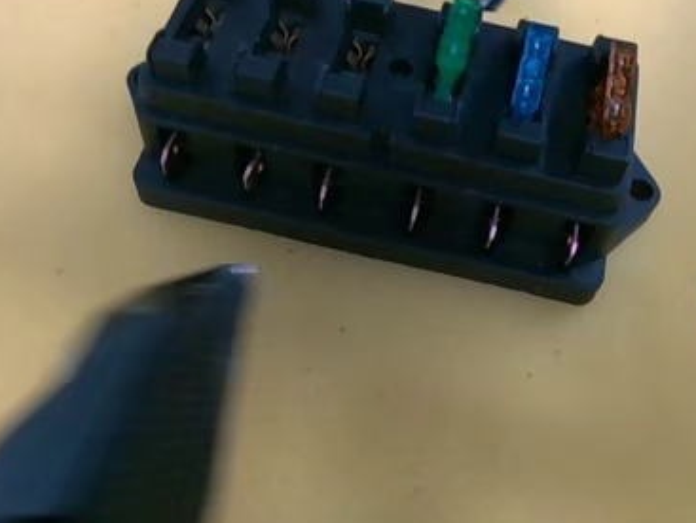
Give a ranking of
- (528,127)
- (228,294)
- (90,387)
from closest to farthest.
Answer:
(90,387)
(228,294)
(528,127)

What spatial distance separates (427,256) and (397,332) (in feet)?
0.05

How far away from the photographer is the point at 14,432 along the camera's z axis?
0.07m

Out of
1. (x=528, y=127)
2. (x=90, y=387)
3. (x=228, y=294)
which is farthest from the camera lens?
(x=528, y=127)

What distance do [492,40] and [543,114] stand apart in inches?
0.81

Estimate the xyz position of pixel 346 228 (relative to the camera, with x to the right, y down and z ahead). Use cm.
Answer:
(0.0, -0.6, 14.4)

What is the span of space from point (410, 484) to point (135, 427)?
0.225 feet

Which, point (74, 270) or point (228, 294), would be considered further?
point (74, 270)

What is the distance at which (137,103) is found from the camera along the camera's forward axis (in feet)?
0.46

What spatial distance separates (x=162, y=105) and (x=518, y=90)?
65 mm

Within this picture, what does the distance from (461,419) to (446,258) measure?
0.099ft

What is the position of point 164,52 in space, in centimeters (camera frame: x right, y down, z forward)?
(-3.2, -3.7, 13.2)

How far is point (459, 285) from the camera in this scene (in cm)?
14.7

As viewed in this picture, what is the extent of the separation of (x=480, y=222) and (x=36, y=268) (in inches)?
3.35

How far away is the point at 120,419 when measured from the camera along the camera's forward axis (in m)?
0.07

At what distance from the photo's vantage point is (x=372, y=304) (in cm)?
14.5

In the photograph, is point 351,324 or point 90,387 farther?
point 351,324

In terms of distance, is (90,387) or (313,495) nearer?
(90,387)

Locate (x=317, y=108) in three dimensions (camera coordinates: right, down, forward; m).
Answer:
(-0.005, -0.027, 0.133)

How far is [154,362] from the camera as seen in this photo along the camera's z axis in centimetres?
7.4

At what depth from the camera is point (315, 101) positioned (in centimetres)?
13.2

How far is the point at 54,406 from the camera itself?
0.227 feet

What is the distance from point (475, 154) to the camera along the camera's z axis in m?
0.13
